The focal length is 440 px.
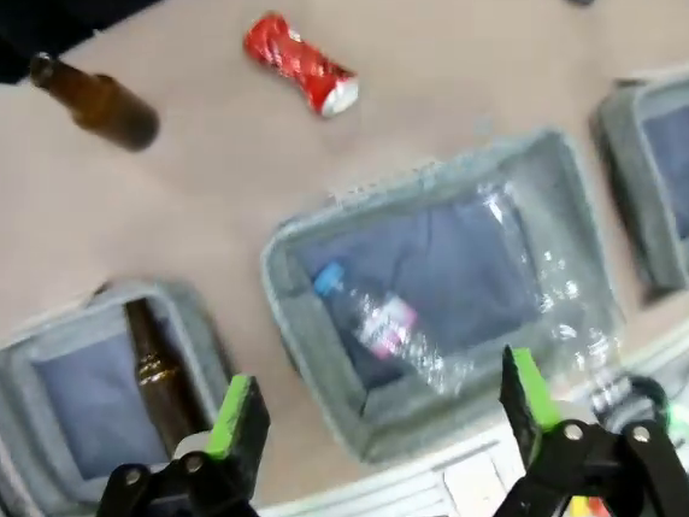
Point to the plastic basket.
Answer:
[280,257]

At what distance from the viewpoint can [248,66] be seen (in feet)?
1.42

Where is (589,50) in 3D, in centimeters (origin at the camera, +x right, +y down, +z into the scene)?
(30.1, -25.9, 43.8)

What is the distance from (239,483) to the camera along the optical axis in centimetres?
10.9

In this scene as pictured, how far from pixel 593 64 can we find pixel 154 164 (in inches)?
20.69

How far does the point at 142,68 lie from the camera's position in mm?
430

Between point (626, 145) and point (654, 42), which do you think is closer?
point (626, 145)

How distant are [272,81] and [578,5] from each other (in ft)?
1.31

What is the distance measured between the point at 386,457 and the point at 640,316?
0.35 m

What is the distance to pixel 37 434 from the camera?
410mm

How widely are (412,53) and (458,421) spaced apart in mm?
375

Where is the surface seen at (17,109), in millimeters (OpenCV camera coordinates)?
(-423, -190, 427)

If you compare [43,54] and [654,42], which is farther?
[654,42]

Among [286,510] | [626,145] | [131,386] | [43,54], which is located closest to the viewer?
[43,54]

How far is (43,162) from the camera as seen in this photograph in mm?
429

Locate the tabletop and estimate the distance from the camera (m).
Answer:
(478,46), 0.436 m

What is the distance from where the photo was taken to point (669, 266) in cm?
37.8

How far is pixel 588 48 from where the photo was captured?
17.25 inches

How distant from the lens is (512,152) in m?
0.34
